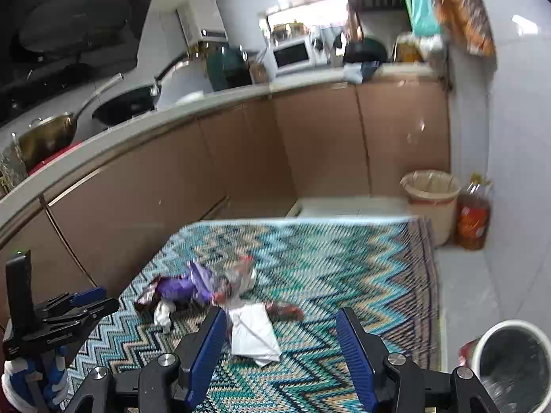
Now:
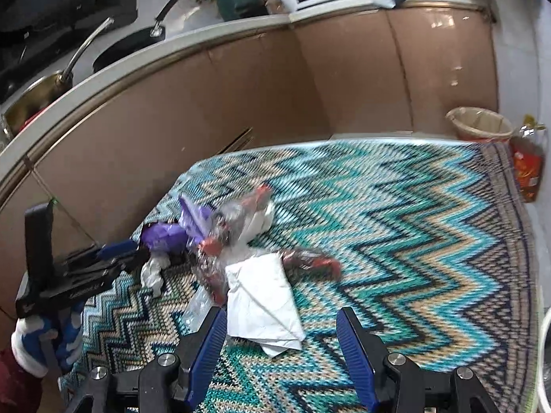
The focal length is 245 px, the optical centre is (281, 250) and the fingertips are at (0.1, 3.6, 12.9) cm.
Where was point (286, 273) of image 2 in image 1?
[268, 316]
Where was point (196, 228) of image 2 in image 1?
[202, 284]
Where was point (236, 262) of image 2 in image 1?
[235, 308]
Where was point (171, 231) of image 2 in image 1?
[183, 285]
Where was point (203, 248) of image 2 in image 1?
[215, 298]
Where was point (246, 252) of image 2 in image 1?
[240, 302]
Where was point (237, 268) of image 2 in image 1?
[239, 312]
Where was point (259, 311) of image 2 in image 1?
[253, 338]
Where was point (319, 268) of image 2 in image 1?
[289, 313]
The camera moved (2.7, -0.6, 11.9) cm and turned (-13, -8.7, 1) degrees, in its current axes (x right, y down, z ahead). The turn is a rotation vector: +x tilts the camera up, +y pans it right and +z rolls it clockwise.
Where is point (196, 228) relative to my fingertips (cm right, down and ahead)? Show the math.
Match in image 1: (202, 284)
Lens distortion: small
Without the rotation = (202, 284) rotated by (13, 8.7, -1) degrees = (242, 229)
Parallax in x = 242 - 196 = 46 px
Pixels from centre = 242 - 281 = -39 px
Depth = (focal length · move right - pixels from centre · move ahead) / parallax = (245 · 2.7 - (-39) · 11.9) / 46 = (661.5 - (-464.1)) / 46 = 1125.6 / 46 = 24.5 cm
Right of the camera ≈ -9.0 cm
Down from the camera ≈ -2.4 cm
Offset = (right, down, depth) - fingertips = (-9.0, -2.4, 24.5) - (0.1, 3.6, 12.9) = (-9.1, -6.0, 11.6) cm
Is that point where the fingertips would close? no
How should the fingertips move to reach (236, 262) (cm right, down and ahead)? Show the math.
Match in image 1: (235, 308)
Lens distortion: small
Without the rotation = (235, 308) rotated by (13, 8.7, -1) degrees = (274, 251)
Parallax in x = 274 - 236 = 38 px
Pixels from centre = 274 - 281 = -7 px
Depth = (focal length · move right - pixels from centre · move ahead) / parallax = (245 · 2.7 - (-7) · 11.9) / 38 = (661.5 - (-83.3)) / 38 = 744.8 / 38 = 19.6 cm
Right of the camera = (x - centre x) · depth / focal length = (236 - 281) · 19.6 / 245 = -3.6 cm
Down from the camera = (y - centre y) · depth / focal length = (262 - 250) · 19.6 / 245 = 1.0 cm
Offset = (right, down, depth) - fingertips = (-3.6, 1.0, 19.6) - (0.1, 3.6, 12.9) = (-3.7, -2.6, 6.7) cm
Is that point where the fingertips would close? no
